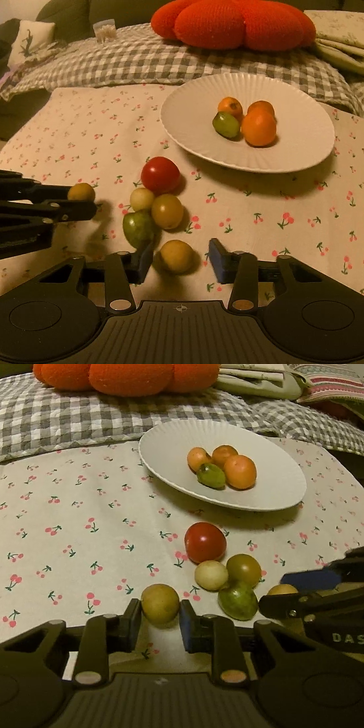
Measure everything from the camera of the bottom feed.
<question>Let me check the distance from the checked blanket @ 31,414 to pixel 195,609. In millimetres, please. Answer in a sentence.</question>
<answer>The direct distance between the checked blanket @ 31,414 and pixel 195,609 works out to 357 millimetres.</answer>
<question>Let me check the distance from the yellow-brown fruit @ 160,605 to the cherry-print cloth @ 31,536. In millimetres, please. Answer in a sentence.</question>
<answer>The direct distance between the yellow-brown fruit @ 160,605 and the cherry-print cloth @ 31,536 works out to 157 millimetres.</answer>
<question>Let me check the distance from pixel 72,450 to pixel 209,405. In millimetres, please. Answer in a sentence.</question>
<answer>The direct distance between pixel 72,450 and pixel 209,405 works out to 255 millimetres.</answer>
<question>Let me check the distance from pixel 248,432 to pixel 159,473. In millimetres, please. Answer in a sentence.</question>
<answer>The direct distance between pixel 248,432 and pixel 159,473 works out to 196 millimetres.</answer>
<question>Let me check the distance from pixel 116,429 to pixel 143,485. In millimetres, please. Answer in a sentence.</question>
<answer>The direct distance between pixel 116,429 and pixel 143,485 works out to 121 millimetres.</answer>
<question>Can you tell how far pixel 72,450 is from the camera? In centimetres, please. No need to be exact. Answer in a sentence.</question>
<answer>Pixel 72,450 sits 31 centimetres from the camera.</answer>
